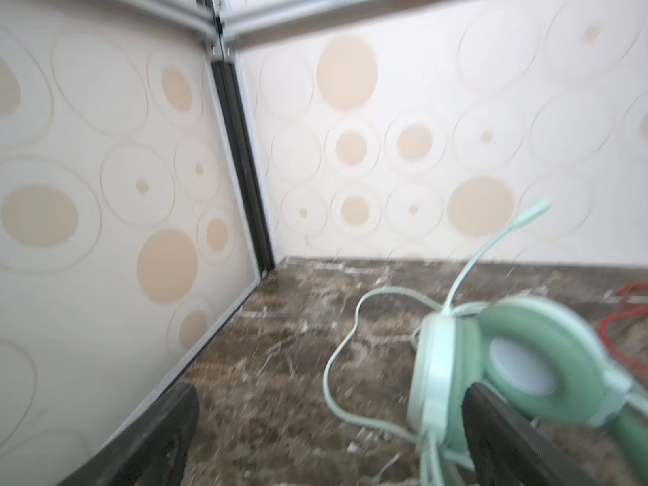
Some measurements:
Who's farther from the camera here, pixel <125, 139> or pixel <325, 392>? pixel <125, 139>
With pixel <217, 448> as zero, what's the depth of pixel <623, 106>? about 4.3 in
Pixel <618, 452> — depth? about 8.5 in
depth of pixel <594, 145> about 15.6 in
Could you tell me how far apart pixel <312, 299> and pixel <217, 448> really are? about 9.2 in
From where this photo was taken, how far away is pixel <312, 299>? about 18.0 in
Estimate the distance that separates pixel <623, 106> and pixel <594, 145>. about 2.0 in
